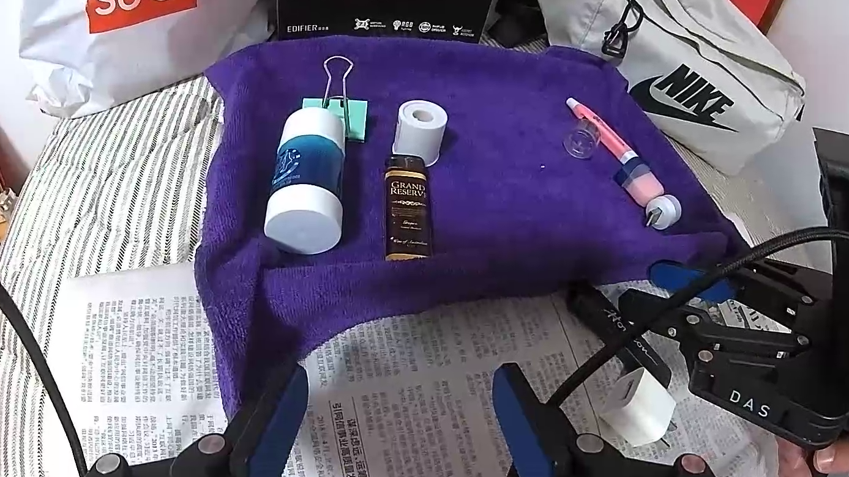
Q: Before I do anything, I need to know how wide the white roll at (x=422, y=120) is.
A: 3 cm
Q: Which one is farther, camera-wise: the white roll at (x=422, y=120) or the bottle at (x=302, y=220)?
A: The white roll
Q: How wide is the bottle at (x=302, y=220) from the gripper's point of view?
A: 3 cm
